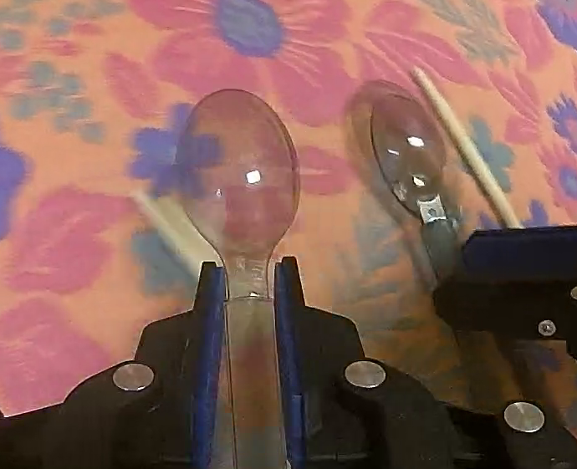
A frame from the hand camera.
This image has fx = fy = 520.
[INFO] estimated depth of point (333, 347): 9.6 centimetres.
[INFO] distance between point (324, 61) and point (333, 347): 14.7 centimetres.
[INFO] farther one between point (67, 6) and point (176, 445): Point (67, 6).
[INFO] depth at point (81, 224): 15.3 centimetres.
